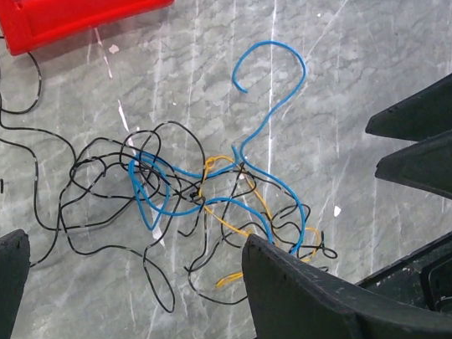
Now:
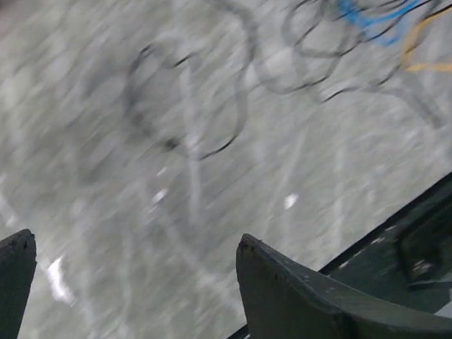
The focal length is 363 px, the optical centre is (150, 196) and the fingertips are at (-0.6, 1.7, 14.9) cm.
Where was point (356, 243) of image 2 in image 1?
[390, 268]
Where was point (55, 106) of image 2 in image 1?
[185, 89]
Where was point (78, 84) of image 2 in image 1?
[200, 80]
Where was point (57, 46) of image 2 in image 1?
[193, 52]
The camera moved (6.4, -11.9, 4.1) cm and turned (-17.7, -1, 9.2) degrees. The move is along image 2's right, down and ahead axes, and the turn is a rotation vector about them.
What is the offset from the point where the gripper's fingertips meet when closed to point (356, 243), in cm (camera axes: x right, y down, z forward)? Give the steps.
Same point in image 1: (390, 268)
Lens distortion: small
With the camera's turn undone = (390, 268) rotated by (17.7, 1, -9.2) degrees = (399, 115)
Parallax in y = 115 - 243 = -128 px
Pixels from centre = 115 - 196 = -81 px
Depth = (focal length * move down - pixels from centre * move ahead) / parallax = (363 * (-11.9) - (-81) * 4.1) / (-128) = (-4319.7 - (-332.1)) / (-128) = -3987.6 / (-128) = 31.2 cm
Right of the camera: about 17.9 cm
Down from the camera: about 4.1 cm
Offset = (right, down, depth) - fingertips = (17.9, 4.1, 31.2) - (-0.6, 1.7, 14.9) = (18.5, 2.4, 16.3) cm
Would closing now pinch that exact spot? no
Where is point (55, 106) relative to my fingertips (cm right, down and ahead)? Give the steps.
Same point in image 1: (185, 89)
Lens distortion: small
With the camera's turn undone = (185, 89) rotated by (17.7, 1, -9.2) degrees = (167, -56)
Parallax in y = -56 - 106 = -162 px
Pixels from centre = -56 - 196 = -252 px
Depth = (focal length * move down - pixels from centre * move ahead) / parallax = (363 * (-11.9) - (-252) * 4.1) / (-162) = (-4319.7 - (-1033.2)) / (-162) = -3286.5 / (-162) = 20.3 cm
Right of the camera = (x - centre x) * depth / focal length = (55 - 150) * 20.3 / 363 = -5.3 cm
Down from the camera = (y - centre y) * depth / focal length = (106 - 196) * 20.3 / 363 = -5.0 cm
Offset = (right, down, depth) - fingertips = (-5.3, -5.0, 20.3) - (-0.6, 1.7, 14.9) = (-4.7, -6.7, 5.4) cm
Would closing now pinch that exact spot? no
